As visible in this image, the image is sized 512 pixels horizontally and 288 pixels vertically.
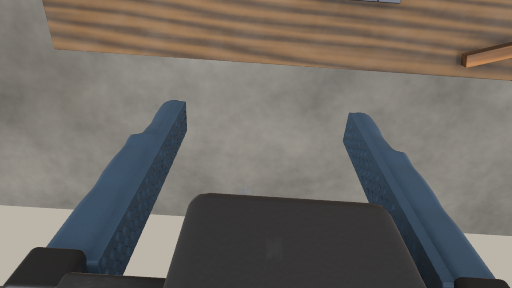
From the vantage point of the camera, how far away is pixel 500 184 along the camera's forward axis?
163.9cm

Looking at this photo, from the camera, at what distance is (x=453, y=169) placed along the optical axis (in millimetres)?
1599

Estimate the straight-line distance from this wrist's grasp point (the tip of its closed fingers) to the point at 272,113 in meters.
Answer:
1.30

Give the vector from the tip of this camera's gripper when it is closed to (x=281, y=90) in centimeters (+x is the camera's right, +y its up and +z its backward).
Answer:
(10.4, 21.7, -123.9)

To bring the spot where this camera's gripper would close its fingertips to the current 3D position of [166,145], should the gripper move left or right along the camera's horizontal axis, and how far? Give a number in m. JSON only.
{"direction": "left", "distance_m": 0.041}

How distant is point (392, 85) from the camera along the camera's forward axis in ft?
4.55

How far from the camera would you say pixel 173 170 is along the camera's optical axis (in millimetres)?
1631

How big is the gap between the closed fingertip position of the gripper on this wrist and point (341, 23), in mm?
438

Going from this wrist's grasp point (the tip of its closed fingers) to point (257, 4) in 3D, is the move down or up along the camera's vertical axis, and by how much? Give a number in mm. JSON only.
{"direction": "up", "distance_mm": 213}

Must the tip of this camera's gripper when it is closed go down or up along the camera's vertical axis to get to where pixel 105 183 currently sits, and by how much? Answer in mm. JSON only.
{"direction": "down", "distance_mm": 24}

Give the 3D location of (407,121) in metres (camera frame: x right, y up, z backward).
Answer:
(0.678, 0.101, -1.471)

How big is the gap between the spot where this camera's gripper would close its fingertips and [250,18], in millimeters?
419

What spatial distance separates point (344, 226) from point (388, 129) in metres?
1.56

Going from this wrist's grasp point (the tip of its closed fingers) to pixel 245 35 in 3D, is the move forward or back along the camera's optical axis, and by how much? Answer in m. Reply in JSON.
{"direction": "forward", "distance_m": 0.385}

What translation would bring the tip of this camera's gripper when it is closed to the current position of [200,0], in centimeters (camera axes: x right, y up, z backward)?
(-9.4, 21.8, -35.9)

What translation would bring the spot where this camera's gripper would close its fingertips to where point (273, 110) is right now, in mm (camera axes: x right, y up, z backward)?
(72, 137, -1287)

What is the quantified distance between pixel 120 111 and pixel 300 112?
0.80 metres

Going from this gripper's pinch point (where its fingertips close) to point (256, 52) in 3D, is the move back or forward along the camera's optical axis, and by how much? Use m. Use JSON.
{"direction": "forward", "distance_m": 0.399}

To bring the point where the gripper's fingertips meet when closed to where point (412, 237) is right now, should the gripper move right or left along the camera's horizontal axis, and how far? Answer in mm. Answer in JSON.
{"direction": "right", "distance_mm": 39}

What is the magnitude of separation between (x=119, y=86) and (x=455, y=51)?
1.26m
